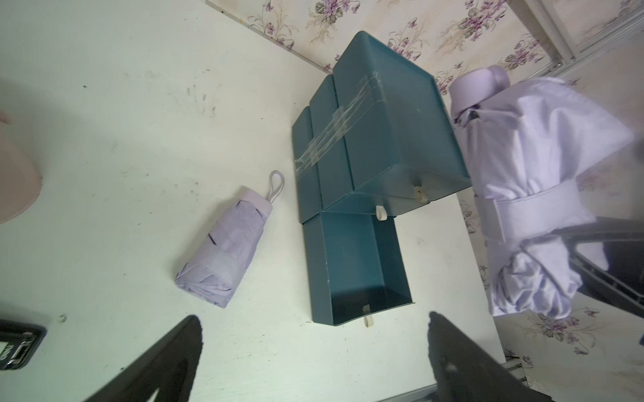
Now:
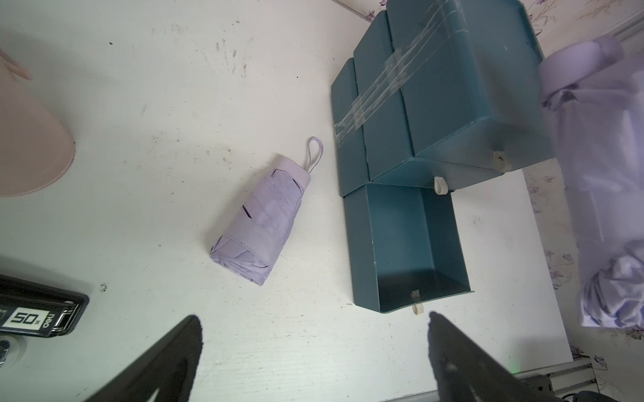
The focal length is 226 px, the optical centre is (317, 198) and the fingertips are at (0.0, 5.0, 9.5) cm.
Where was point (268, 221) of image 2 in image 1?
[232, 248]
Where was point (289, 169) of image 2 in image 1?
[253, 200]
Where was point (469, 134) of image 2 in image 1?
[393, 173]
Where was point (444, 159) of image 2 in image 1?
[379, 192]
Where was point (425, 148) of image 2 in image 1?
[362, 184]
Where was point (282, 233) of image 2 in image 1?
[245, 258]
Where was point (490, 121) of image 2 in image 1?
[405, 166]
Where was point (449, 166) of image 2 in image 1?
[385, 197]
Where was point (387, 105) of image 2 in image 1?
[334, 148]
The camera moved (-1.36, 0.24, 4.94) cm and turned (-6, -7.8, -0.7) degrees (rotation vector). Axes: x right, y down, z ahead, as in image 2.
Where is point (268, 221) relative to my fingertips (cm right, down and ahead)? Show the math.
In image 1: (232, 248)
Lens distortion: small
Without the rotation = (232, 248) rotated by (6, 7.8, 0.7) degrees = (266, 221)
Disparity in x = 266 - 268 = -2 px, too small to triangulate
Depth ≈ 27.9 cm
Right of the camera = (x - centre x) × depth / focal length = (268 - 317) × 27.9 / 226 = -6.0 cm
Down from the camera = (y - centre y) × depth / focal length = (221 - 198) × 27.9 / 226 = 2.8 cm
From the fingertips = (right, down, depth) - fingertips = (-6.0, 2.8, 27.9) - (0.0, 5.0, 9.5) = (-6.0, -2.2, 18.4) cm
Would closing now pinch that exact spot? no
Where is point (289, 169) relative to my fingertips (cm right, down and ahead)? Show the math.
In image 1: (253, 200)
Lens distortion: small
Without the rotation = (253, 200) rotated by (6, 7.8, 0.7) degrees = (285, 176)
Disparity in y = 176 - 169 = 7 px, too small to triangulate
Depth ≈ 32.2 cm
Right of the camera ≈ -4.0 cm
Down from the camera ≈ -3.9 cm
From the fingertips = (right, down, depth) - fingertips = (-4.0, -3.9, 32.2) - (0.0, 5.0, 9.5) = (-4.0, -8.9, 22.7) cm
Would closing now pinch that exact spot? no
